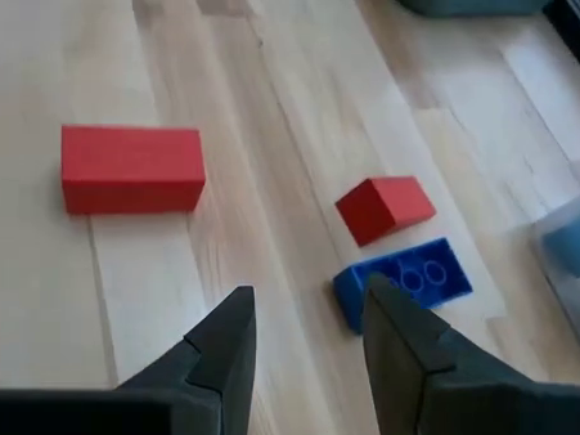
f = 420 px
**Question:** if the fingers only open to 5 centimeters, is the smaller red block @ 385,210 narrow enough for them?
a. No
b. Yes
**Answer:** b. Yes

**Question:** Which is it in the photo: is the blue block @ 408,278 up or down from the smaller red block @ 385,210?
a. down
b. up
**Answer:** a. down

